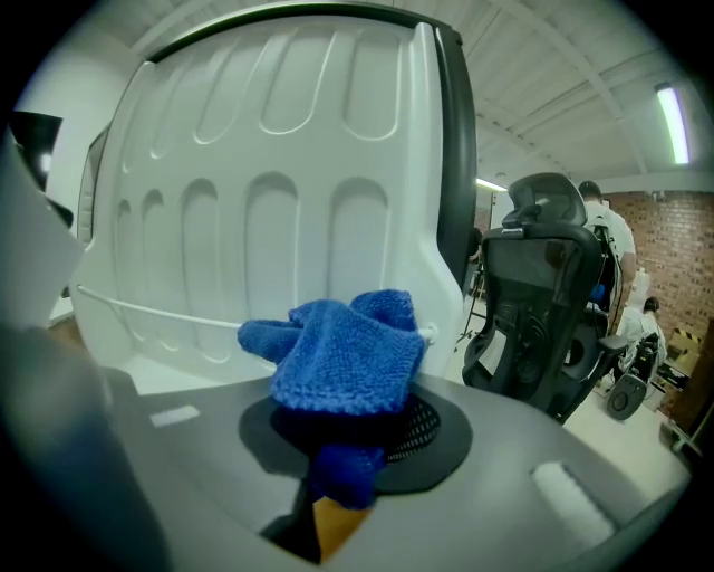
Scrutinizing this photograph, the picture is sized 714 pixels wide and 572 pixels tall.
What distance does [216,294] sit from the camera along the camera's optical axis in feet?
0.332

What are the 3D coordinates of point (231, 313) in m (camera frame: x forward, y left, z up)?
(0.106, 0.094, -0.023)

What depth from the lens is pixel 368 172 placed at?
0.310 feet

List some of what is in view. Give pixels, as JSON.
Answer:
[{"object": "blue cloth", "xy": [340, 353]}]

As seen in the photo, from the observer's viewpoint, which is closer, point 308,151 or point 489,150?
point 308,151

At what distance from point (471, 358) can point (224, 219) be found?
89.9 centimetres

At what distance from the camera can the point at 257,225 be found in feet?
0.310

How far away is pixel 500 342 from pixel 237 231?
29.42 inches

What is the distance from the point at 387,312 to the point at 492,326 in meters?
0.701

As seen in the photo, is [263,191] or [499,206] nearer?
[263,191]

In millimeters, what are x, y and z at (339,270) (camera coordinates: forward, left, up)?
(106, 13, 7)

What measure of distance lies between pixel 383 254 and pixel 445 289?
46 mm

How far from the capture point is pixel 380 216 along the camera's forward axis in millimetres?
101

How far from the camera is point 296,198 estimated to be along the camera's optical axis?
94mm

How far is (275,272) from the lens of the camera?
0.338 ft

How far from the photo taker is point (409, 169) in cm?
9.3

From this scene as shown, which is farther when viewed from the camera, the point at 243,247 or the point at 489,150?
the point at 489,150

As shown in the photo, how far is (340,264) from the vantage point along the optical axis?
0.105 metres
